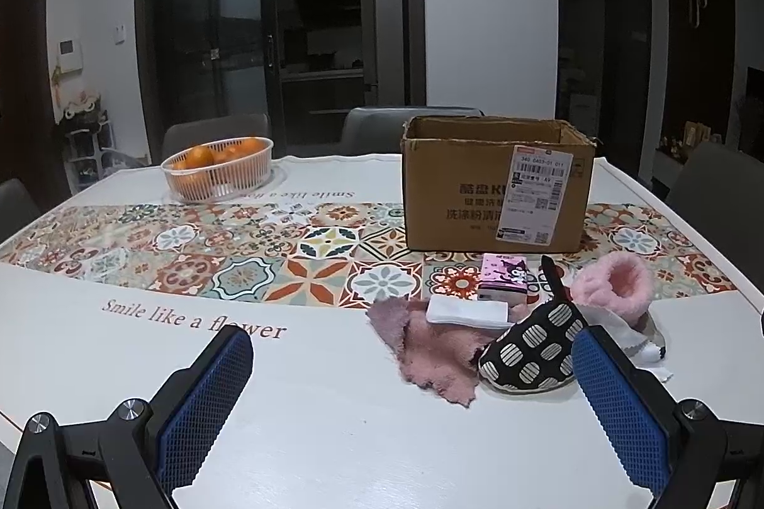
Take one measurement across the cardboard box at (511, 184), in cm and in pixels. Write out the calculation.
Actual span ≈ 22.6 cm
Endpoints: (403, 183), (589, 186)
Apparent span = sqrt((589 - 403)^2 + (186 - 183)^2) = 186 px
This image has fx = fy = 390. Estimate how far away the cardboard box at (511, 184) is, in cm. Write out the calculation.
Depth = focal length * actual span / apparent span = 390 * 22.6 / 186 = 47.4 cm
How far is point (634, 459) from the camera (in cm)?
6.4
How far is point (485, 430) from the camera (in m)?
0.25
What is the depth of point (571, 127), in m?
0.50
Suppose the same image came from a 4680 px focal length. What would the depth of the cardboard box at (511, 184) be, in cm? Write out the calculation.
Depth = focal length * actual span / apparent span = 4680 * 22.6 / 186 = 568.6 cm
